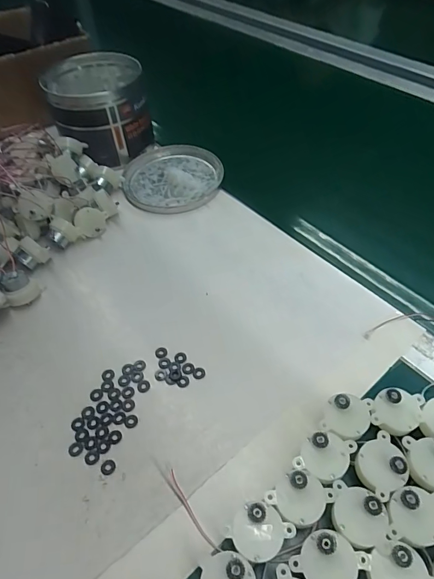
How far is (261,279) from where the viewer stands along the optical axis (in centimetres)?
38.8

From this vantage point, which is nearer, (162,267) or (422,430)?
(422,430)

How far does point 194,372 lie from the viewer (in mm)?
330

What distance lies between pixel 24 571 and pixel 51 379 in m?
0.135

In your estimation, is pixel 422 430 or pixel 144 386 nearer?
pixel 422 430

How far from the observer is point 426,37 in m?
1.002

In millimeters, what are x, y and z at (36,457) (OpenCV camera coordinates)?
(-137, 127, 291)

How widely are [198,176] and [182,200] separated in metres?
0.054

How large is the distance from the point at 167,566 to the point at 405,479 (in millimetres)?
164

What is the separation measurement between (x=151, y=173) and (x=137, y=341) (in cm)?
25.7

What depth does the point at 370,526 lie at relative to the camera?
233mm

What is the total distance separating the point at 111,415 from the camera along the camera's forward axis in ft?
1.017

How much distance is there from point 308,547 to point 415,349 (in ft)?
0.618

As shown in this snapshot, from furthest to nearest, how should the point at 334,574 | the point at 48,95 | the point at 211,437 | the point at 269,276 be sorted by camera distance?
the point at 48,95 → the point at 269,276 → the point at 211,437 → the point at 334,574

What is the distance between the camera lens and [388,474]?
252 mm

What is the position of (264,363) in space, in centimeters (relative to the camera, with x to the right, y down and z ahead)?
(4.1, 6.4, 33.1)

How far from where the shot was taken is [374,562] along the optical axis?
0.222m

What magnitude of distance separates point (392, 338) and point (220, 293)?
0.541 feet

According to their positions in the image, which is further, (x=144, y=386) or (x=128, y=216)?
(x=128, y=216)

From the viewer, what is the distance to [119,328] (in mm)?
369

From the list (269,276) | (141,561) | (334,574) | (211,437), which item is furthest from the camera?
(269,276)

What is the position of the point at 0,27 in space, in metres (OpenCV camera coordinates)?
(-0.332, -0.401, 0.589)

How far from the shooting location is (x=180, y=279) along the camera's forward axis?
0.403 m
